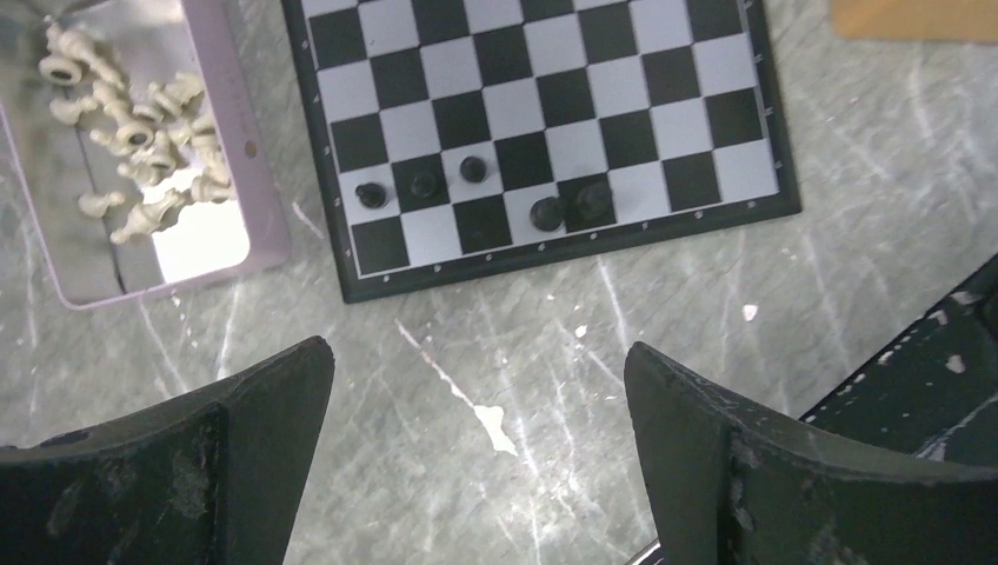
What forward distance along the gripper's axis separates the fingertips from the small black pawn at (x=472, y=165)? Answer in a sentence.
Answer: The gripper's remaining advance to be level with the small black pawn at (x=472, y=165) is 16.3 cm.
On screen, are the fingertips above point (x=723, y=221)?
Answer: No.
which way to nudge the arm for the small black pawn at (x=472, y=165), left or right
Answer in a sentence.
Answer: Aligning the TCP with the small black pawn at (x=472, y=165) requires a shift to the left.
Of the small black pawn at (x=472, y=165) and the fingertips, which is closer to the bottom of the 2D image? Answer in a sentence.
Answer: The fingertips are closer to the bottom edge than the small black pawn at (x=472, y=165).
